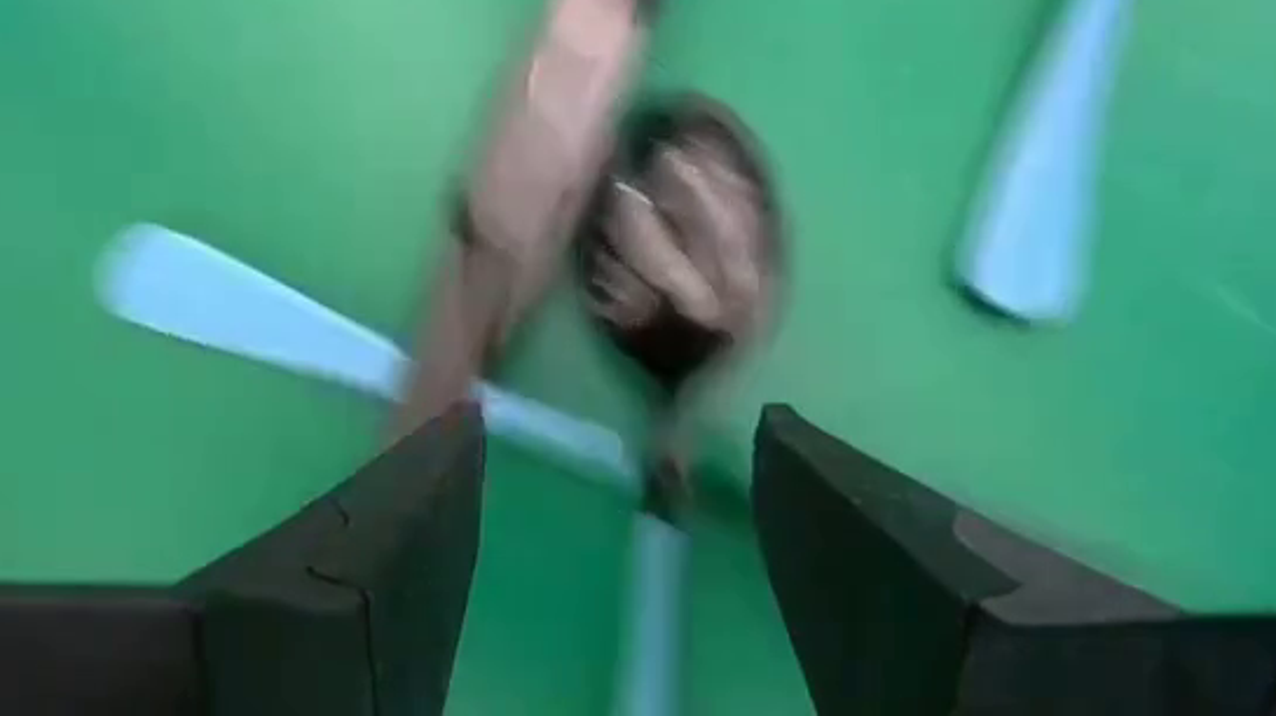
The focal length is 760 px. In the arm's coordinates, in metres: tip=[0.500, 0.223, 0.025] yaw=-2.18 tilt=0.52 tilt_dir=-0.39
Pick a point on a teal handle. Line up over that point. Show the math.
Teal handle: pixel (265, 333)
Going straight down, the gripper lands at: (620, 424)
Gap right in the picture: about -0.061 m
Gap up in the picture: about 0.015 m
Picture right, in the arm's axes = (cos(yaw), sin(yaw)) = (cos(-2.18), sin(-2.18)) = (-0.572, -0.820)
Picture up, in the arm's axes = (-sin(yaw), cos(yaw)) = (0.820, -0.572)
Move = gap right * picture right + gap up * picture up = -0.061 * (-0.572, -0.820) + 0.015 * (0.820, -0.572) = (0.047, 0.041) m
Target = tip + move = (0.500, 0.223) + (0.047, 0.041) = (0.547, 0.264) m
Length of the move = sqrt(0.047^2 + 0.041^2) = 0.062 m
Lined up to begin with (within 0.02 m)? 0.062 >= 0.02, so no
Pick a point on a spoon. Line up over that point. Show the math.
Spoon: pixel (680, 249)
Going straight down, the gripper lands at: (620, 424)
Gap right in the picture: about 0.009 m
Gap up in the picture: about 0.028 m
Picture right, in the arm's axes = (cos(yaw), sin(yaw)) = (cos(-2.18), sin(-2.18)) = (-0.572, -0.820)
Picture up, in the arm's axes = (-sin(yaw), cos(yaw)) = (0.820, -0.572)
Move = gap right * picture right + gap up * picture up = 0.009 * (-0.572, -0.820) + 0.028 * (0.820, -0.572) = (0.018, -0.023) m
Target = tip + move = (0.500, 0.223) + (0.018, -0.023) = (0.518, 0.200) m
Length of the move = sqrt(0.018^2 + (-0.023)^2) = 0.029 m
Lined up to begin with (within 0.02 m)? 0.029 >= 0.02, so no
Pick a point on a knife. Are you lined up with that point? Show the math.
Knife: pixel (544, 179)
Going straight down, the gripper lands at: (620, 424)
Gap right in the picture: about -0.012 m
Gap up in the picture: about 0.039 m
Picture right, in the arm's axes = (cos(yaw), sin(yaw)) = (cos(-2.18), sin(-2.18)) = (-0.572, -0.820)
Picture up, in the arm's axes = (-sin(yaw), cos(yaw)) = (0.820, -0.572)
Move = gap right * picture right + gap up * picture up = -0.012 * (-0.572, -0.820) + 0.039 * (0.820, -0.572) = (0.039, -0.012) m
Target = tip + move = (0.500, 0.223) + (0.039, -0.012) = (0.539, 0.211) m
Length of the move = sqrt(0.039^2 + (-0.012)^2) = 0.041 m
Lined up (within 0.02 m)? 0.041 >= 0.02, so no
